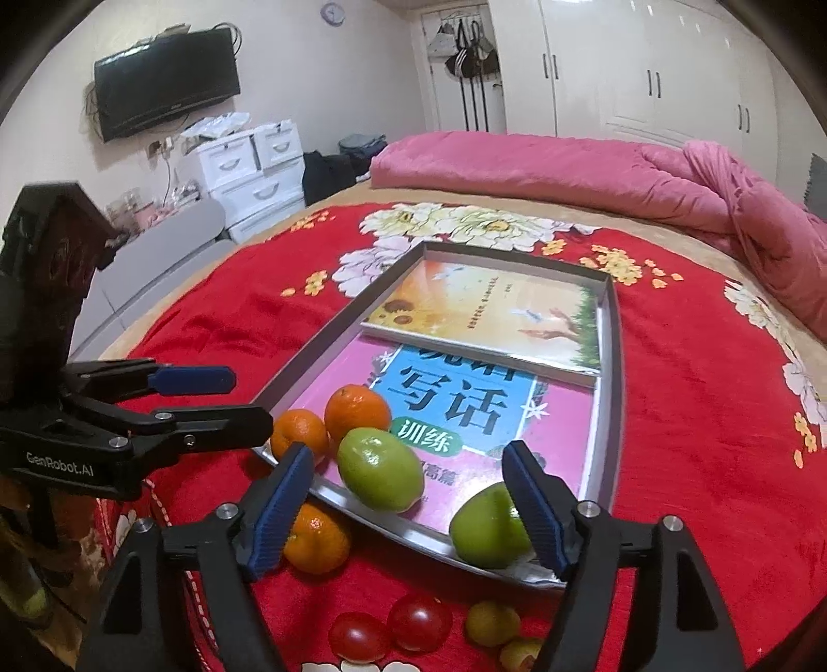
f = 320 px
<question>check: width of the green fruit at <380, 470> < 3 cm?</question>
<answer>no</answer>
